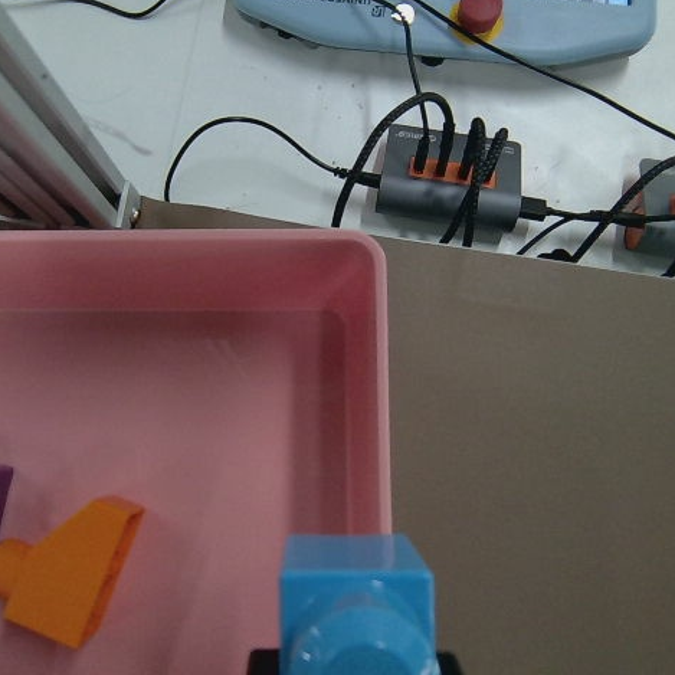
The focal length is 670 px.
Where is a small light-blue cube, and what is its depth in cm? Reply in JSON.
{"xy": [356, 592], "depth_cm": 13.5}
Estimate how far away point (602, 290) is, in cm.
35.4
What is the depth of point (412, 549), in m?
0.15
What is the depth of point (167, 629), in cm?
32.7
